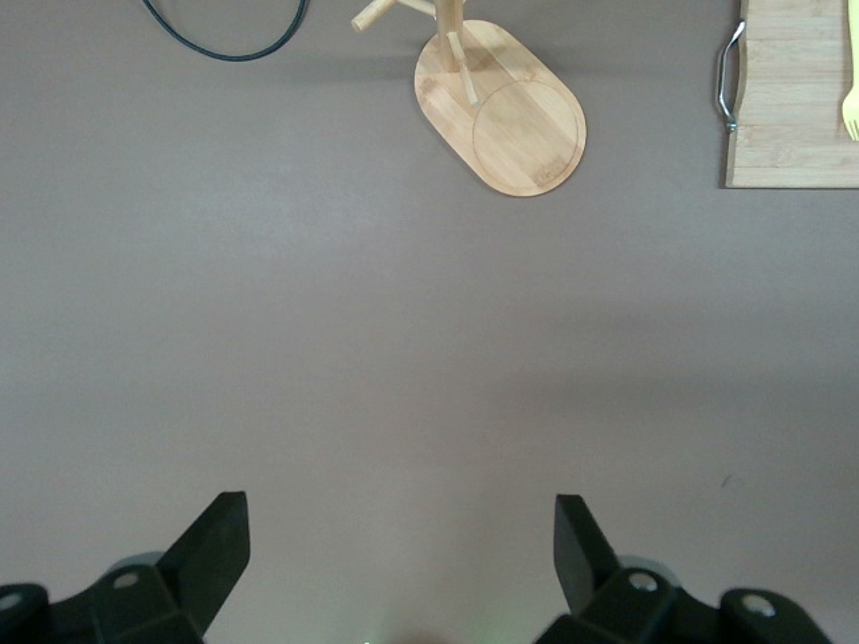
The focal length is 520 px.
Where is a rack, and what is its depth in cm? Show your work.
Location: (502, 109)
Endpoints: (433, 125), (517, 41)
Span in the image = sqrt((517 - 433)**2 + (125 - 41)**2) = 119 px
Physical span ~ 13.2 cm
Distance from the camera = focal length * physical span / span in the image = 520 * 13.2 / 119 = 57.7 cm
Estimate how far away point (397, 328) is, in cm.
64.4
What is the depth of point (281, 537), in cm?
69.3
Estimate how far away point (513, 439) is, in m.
0.658
